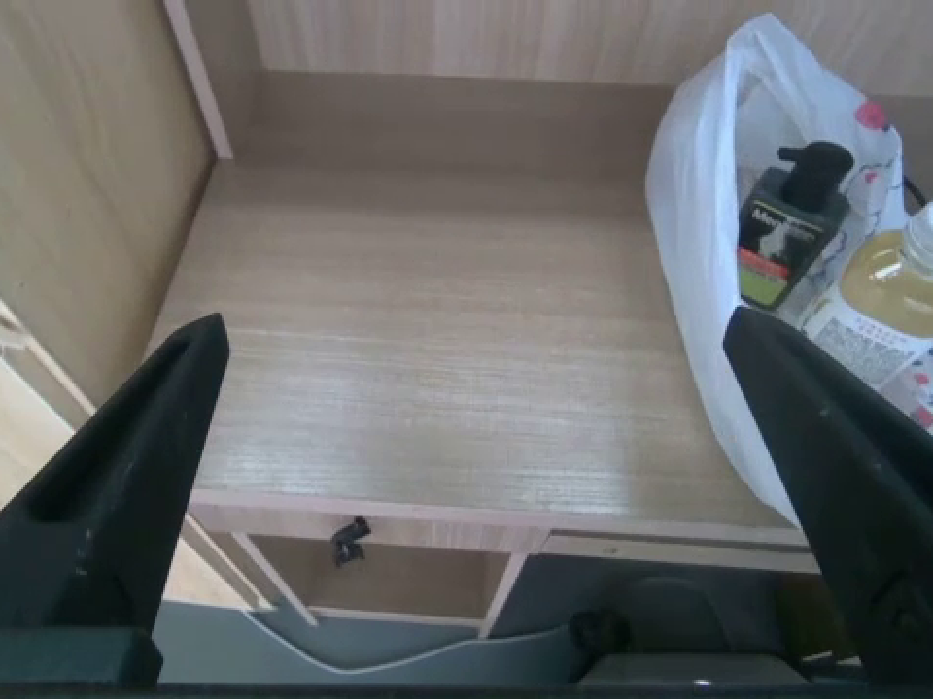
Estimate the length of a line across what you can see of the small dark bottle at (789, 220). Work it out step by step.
Actual size ≈ 6.2 cm
Endpoints: (749, 195), (826, 244)
Size in the image = √((826 − 749)² + (244 − 195)²) = 91 px
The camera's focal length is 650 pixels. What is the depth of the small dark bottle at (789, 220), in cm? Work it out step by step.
Depth = focal length × actual size ÷ size in the image = 650 × 6.2 ÷ 91 = 44.3 cm
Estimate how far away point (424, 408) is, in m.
0.47
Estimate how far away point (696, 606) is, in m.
1.07
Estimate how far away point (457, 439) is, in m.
0.45
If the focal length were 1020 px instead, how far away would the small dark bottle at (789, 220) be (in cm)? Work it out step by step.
Depth = focal length × actual size ÷ size in the image = 1020 × 6.2 ÷ 91 = 69.5 cm
